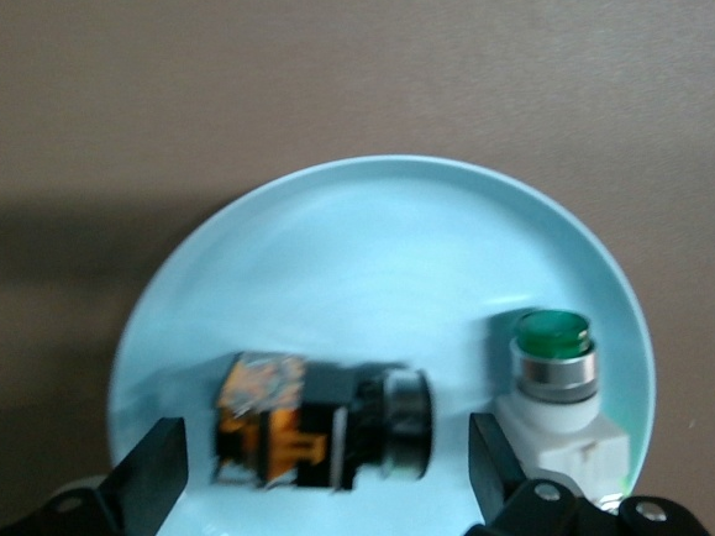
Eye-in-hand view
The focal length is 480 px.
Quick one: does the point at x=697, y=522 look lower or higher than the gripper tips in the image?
lower
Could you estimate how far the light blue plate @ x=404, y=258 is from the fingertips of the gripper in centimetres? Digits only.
6.3
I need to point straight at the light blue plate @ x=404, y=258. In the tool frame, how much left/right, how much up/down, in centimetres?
2.5 to the right and 5.7 up
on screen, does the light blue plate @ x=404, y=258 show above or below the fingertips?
above
